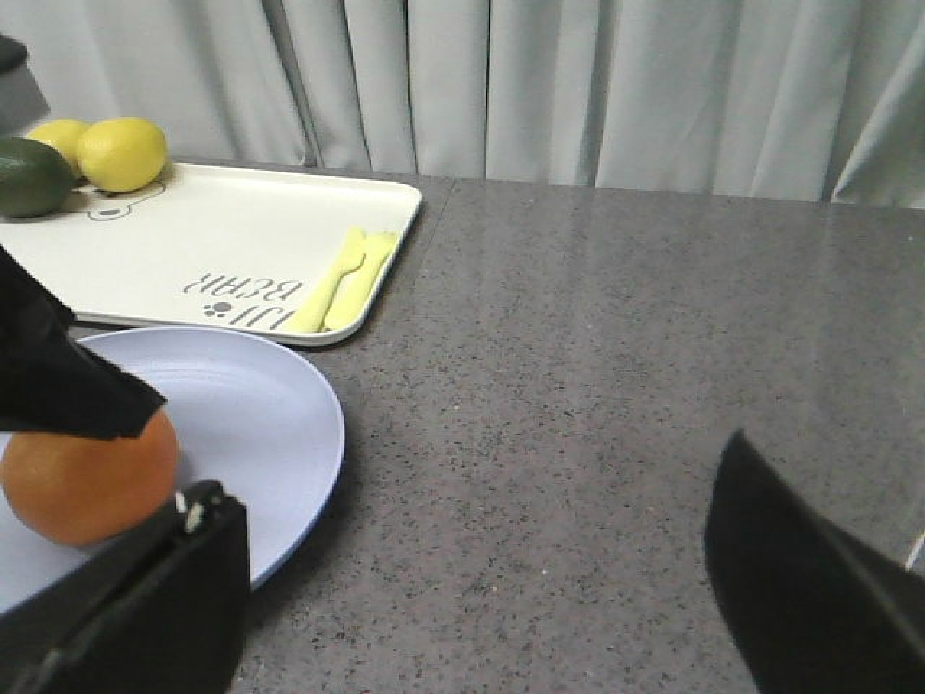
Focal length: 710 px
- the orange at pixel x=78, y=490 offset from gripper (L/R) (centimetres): left by 16.6
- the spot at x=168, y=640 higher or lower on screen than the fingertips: lower
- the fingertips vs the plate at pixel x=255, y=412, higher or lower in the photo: lower
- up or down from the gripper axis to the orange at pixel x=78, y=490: down
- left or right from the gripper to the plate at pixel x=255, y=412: left
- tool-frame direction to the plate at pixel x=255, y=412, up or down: down
